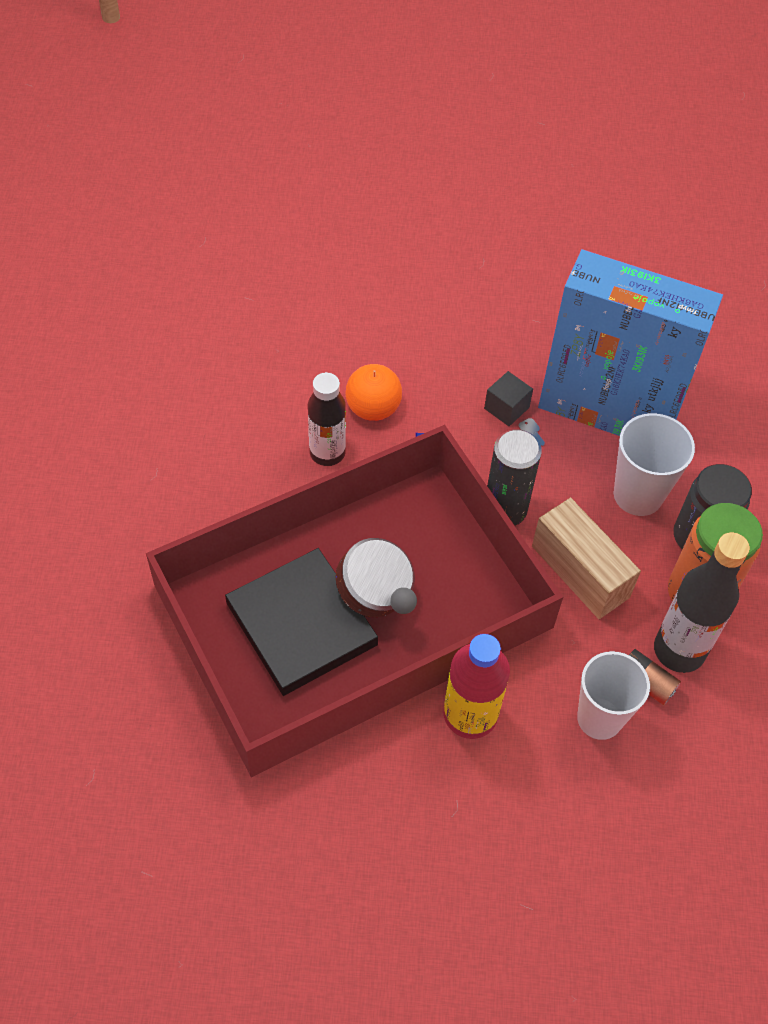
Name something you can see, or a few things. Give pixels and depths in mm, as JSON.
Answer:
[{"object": "box", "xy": [300, 621], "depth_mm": 1403}, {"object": "cube", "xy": [508, 398], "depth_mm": 1555}]

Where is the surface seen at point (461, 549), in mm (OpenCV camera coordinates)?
(91, 44, 1484)

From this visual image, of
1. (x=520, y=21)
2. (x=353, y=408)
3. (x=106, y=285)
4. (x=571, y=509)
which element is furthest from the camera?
(x=520, y=21)

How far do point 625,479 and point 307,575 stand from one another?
0.39 metres

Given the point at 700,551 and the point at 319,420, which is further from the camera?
the point at 319,420

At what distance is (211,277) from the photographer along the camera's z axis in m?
1.70

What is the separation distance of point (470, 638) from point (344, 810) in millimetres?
223

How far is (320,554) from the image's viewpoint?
57.03 inches

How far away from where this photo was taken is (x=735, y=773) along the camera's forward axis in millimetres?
1350

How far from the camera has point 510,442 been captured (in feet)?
4.62

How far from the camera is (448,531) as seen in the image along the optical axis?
4.910 feet

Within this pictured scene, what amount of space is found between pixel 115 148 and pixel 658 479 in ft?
3.09

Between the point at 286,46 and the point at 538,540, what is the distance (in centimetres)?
95.7

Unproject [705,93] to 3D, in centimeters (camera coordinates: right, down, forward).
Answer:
(49.1, -63.9, 192.4)

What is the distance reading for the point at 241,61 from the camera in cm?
193.3

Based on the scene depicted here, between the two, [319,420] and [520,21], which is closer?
[319,420]

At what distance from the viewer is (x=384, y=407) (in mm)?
1540

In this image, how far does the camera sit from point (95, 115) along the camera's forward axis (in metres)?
1.86
